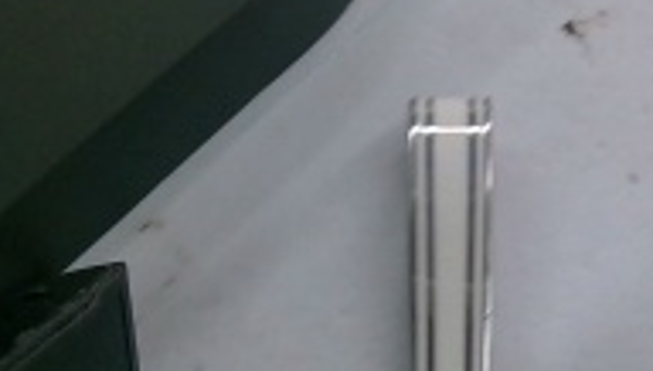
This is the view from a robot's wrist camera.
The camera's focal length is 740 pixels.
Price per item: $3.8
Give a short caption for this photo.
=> Striped strip on a pale grey surface
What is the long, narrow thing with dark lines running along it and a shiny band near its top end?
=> It looks like a flat strip or handle with shiny edges, but exactly what it belongs to isn't clear.
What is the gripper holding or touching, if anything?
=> Nothing that can be seen
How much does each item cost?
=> Each item costs $3.8.
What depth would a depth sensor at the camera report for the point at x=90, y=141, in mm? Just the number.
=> 152
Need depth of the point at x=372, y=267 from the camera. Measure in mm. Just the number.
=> 164
